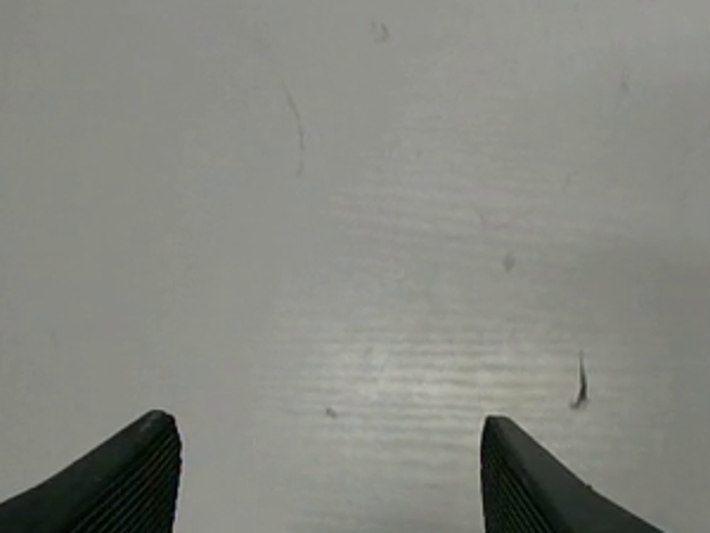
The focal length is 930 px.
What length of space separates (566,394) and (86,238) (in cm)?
15.3

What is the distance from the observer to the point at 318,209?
0.275 meters

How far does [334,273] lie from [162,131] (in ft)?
0.242

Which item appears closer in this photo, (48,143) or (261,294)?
(261,294)

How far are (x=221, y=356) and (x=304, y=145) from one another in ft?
0.221

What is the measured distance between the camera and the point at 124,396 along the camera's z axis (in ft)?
0.897

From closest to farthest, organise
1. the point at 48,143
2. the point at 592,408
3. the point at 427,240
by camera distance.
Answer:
1. the point at 592,408
2. the point at 427,240
3. the point at 48,143

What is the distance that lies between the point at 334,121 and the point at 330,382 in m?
0.078

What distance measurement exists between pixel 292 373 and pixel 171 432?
12.2 cm

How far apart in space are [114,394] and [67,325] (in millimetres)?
27

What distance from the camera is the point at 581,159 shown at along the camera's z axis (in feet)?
0.859

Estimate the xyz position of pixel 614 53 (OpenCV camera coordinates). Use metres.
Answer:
(0.074, -0.061, 0.267)

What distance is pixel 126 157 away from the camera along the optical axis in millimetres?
293

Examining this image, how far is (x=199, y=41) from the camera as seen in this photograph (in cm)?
29.7

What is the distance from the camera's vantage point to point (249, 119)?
0.941 feet

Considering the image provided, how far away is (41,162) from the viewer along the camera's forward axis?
0.299 m

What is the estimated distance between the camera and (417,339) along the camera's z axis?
0.850 ft

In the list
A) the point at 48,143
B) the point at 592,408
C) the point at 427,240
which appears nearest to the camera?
the point at 592,408

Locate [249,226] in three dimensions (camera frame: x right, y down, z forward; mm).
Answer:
(-31, -12, 278)

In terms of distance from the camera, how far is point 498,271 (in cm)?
25.9

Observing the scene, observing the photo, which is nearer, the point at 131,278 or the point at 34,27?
the point at 131,278

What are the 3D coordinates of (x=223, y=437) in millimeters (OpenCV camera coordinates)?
(-38, 49, 264)
